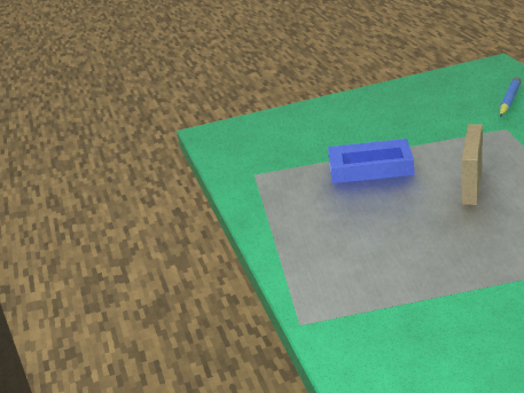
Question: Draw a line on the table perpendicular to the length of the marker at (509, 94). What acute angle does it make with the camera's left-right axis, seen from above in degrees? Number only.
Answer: 29

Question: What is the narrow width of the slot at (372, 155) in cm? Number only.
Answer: 3

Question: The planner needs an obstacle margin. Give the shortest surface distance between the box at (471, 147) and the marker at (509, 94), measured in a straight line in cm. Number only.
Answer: 13

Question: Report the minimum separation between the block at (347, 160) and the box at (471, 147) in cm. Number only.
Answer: 6

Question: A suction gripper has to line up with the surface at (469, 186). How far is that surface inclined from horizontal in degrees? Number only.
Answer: 90

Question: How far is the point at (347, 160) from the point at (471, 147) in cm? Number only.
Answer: 17

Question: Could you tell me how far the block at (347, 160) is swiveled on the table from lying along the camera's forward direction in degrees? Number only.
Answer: 85

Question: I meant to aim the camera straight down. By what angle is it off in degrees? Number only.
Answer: 60

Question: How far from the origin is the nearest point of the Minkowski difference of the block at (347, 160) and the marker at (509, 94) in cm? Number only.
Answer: 15

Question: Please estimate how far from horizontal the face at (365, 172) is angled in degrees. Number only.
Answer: 90

